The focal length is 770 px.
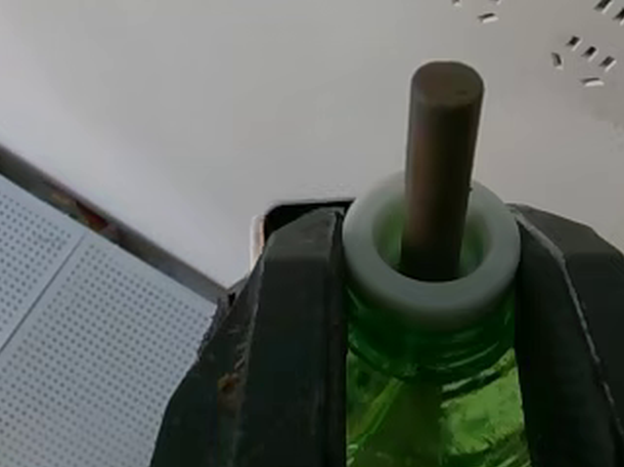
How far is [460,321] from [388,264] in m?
0.012

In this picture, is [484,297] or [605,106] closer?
[484,297]

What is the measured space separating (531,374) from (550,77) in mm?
267

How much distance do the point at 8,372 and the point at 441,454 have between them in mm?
1487

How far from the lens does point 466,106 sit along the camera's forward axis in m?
0.074

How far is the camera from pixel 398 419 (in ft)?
0.318

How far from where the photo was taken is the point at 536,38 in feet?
0.848

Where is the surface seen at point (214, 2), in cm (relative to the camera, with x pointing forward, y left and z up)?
(45.3, 5.9, 13.9)

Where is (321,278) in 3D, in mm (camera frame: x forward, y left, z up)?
(80, -1, -5)

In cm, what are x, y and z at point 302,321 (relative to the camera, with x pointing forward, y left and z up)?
(7.4, 0.1, -0.8)

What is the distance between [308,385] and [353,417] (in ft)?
0.108

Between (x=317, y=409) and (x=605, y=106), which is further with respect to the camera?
(x=605, y=106)

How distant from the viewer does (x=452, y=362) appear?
0.089m

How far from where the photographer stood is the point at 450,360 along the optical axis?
0.292 feet

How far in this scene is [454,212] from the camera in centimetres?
8.4

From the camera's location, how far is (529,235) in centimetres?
8.9

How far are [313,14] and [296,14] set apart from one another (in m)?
0.016

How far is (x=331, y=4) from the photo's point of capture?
0.380m

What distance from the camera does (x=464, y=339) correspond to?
0.087 meters

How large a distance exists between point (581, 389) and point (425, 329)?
0.021 meters
